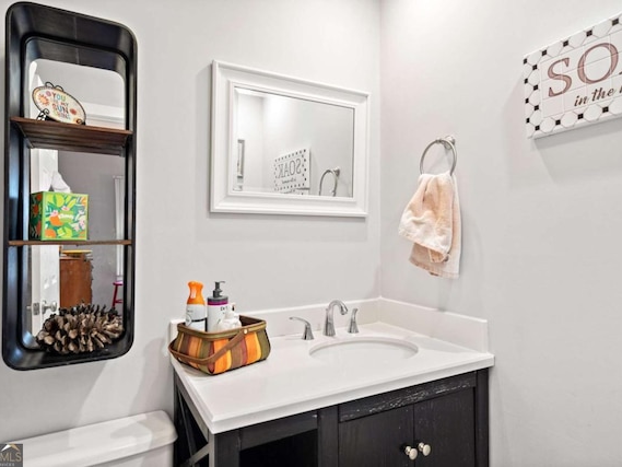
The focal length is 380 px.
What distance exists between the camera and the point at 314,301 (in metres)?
1.67

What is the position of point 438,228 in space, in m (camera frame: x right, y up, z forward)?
(0.47, 0.02, 1.44)

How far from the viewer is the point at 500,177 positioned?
4.35 ft

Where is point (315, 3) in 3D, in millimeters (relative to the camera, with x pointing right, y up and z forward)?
(18, 1008, 1687)

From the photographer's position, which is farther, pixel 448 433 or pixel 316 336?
pixel 316 336

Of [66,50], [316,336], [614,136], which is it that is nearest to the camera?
[614,136]

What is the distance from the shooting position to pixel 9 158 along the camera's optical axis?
3.37 feet

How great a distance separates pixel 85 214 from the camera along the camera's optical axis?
3.78 ft

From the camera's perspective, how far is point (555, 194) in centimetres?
116

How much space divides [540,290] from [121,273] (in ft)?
4.44

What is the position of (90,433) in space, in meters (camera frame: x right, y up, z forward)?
(-0.70, -0.63, 1.19)

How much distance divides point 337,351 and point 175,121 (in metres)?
1.08

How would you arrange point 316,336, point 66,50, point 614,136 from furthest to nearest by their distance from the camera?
point 316,336 > point 66,50 > point 614,136

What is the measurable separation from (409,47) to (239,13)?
29.0 inches

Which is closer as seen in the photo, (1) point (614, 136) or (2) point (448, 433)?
(1) point (614, 136)

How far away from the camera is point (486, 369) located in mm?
1359

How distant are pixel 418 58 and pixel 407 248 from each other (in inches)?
32.1

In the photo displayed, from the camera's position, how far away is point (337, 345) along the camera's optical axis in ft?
5.05

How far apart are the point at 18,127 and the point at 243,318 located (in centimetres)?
90

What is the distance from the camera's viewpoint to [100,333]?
1.17 meters

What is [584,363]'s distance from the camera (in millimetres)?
1098

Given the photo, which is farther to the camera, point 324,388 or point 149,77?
point 149,77

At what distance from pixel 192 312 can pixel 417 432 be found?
0.79 meters
